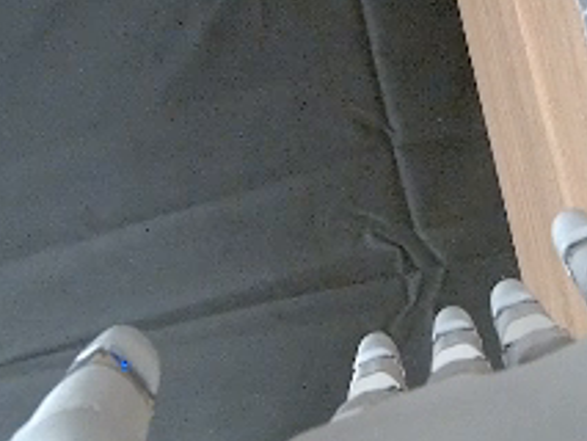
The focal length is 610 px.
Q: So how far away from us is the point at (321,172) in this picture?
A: 54.2 centimeters
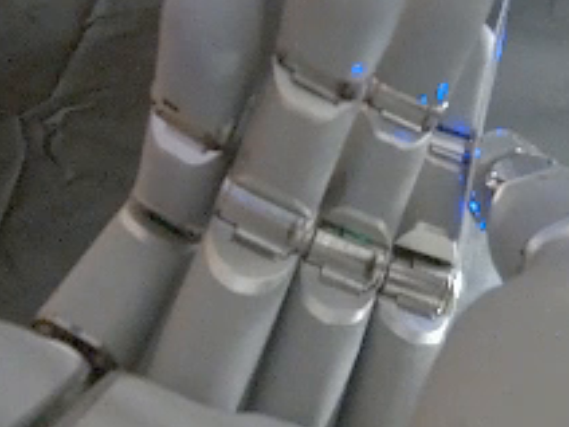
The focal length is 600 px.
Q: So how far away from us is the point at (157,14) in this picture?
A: 66.5 centimeters
